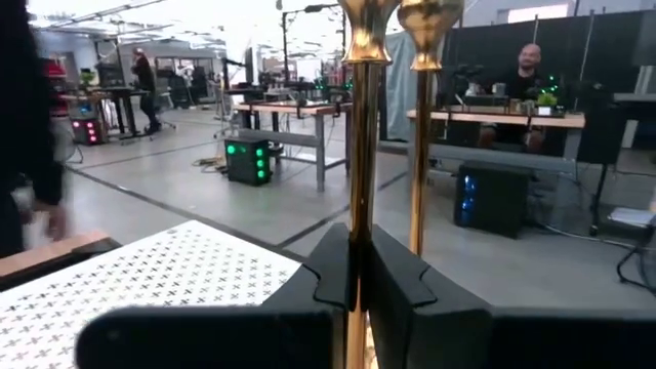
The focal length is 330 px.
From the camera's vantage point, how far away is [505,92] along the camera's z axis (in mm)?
2943

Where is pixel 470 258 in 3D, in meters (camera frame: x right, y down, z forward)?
(0.921, 0.484, 2.110)

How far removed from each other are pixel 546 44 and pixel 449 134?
190.1 centimetres

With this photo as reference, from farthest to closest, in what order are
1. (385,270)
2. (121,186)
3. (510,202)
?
(121,186) > (510,202) > (385,270)

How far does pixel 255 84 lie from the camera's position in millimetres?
3785

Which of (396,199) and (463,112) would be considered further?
(396,199)

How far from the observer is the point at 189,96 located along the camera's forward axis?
17.666 ft

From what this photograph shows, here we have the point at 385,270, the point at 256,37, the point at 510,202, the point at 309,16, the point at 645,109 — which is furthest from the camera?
the point at 256,37

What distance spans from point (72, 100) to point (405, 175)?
5.038 m

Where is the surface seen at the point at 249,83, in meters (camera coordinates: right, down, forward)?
(-0.902, -1.162, 3.868)

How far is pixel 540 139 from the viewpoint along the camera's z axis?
255.2 centimetres

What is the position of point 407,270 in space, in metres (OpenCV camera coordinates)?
(0.018, 0.019, 0.073)

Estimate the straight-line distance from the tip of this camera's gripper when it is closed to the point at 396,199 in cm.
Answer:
307.7

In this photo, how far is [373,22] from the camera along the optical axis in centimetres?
8.3

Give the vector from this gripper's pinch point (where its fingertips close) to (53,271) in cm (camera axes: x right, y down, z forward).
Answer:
(-44.0, 12.0, 40.7)

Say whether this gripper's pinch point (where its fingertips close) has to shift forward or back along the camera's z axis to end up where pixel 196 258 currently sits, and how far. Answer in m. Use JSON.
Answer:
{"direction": "forward", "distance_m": 0.168}

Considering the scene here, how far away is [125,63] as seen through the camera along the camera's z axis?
5.171 meters

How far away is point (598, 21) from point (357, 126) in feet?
15.304

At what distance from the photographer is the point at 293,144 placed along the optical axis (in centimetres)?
335.3

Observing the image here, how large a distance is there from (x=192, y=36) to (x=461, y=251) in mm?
5069

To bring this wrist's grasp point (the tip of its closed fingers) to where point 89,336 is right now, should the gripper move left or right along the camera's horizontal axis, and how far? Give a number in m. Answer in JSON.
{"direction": "left", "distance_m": 0.035}

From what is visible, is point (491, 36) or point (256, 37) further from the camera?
point (256, 37)

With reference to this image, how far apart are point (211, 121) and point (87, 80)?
189.0 centimetres

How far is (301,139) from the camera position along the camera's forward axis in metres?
3.300

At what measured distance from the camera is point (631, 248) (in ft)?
7.111

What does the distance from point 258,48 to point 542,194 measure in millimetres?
3859

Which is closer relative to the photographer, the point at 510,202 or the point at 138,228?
the point at 510,202
